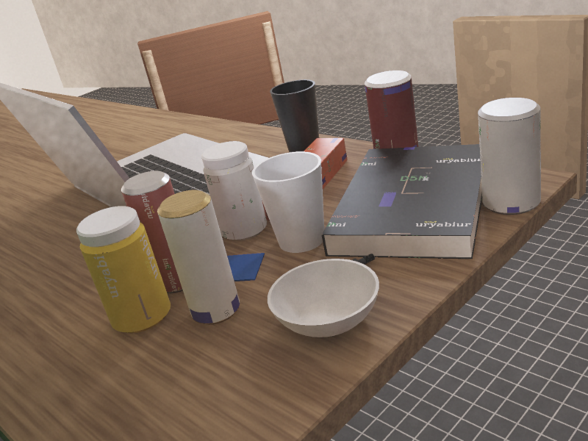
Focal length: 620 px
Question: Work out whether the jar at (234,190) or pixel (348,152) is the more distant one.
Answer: Pixel (348,152)

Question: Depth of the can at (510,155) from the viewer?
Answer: 689mm

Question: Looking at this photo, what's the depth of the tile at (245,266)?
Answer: 734mm

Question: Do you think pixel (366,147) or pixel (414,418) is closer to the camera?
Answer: Pixel (366,147)

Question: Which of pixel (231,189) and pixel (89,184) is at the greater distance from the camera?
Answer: Pixel (89,184)

